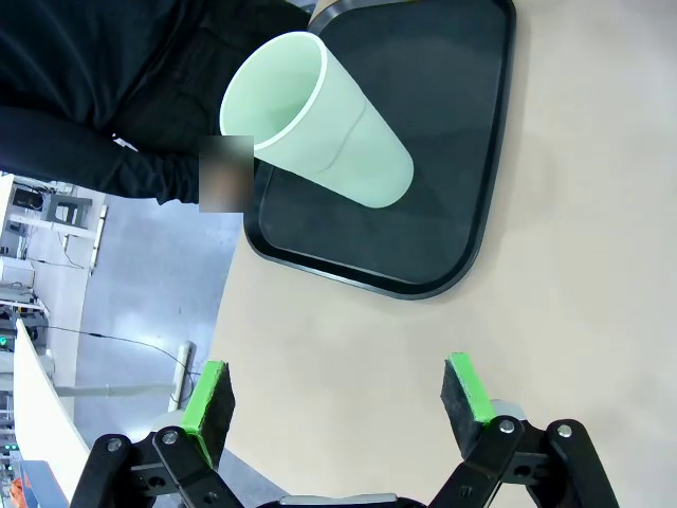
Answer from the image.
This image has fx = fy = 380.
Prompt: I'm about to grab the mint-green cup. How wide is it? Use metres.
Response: 0.071 meters.

